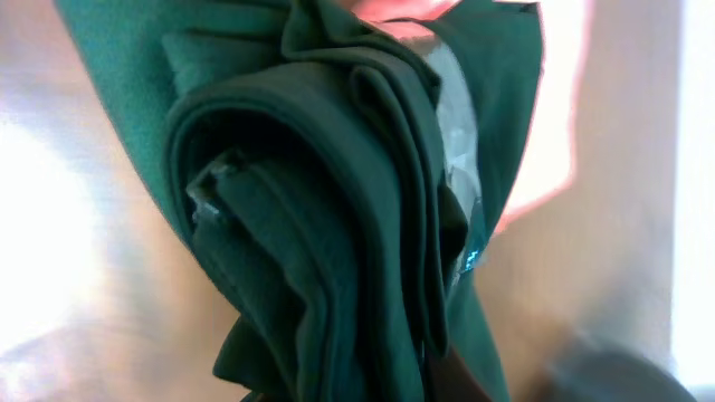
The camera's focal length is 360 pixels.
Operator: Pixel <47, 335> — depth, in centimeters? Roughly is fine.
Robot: 14cm
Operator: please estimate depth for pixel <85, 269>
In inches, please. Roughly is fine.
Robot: 6in
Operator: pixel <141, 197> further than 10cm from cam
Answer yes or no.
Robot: Yes
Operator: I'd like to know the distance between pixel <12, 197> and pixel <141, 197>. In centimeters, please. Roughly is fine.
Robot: 4cm
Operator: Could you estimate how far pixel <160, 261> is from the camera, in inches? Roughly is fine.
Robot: 6in
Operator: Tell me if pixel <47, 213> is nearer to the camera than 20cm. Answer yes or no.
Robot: Yes
